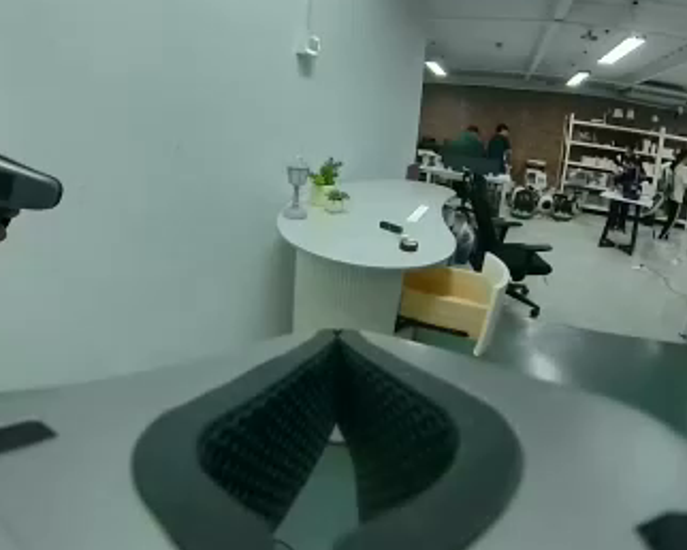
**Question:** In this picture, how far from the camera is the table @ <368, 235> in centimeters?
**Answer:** 92 centimetres from the camera.

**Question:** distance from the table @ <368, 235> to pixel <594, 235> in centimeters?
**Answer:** Close to 521 centimetres.

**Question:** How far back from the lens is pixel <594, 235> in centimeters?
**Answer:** Estimated at 439 centimetres.

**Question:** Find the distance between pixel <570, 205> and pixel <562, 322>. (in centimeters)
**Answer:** 394 centimetres or so.

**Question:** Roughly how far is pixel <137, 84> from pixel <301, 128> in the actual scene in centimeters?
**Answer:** It comes to 68 centimetres.

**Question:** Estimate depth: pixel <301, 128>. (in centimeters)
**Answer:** 113 centimetres.

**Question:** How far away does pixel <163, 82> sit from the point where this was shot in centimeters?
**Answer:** Pixel <163, 82> sits about 59 centimetres away.

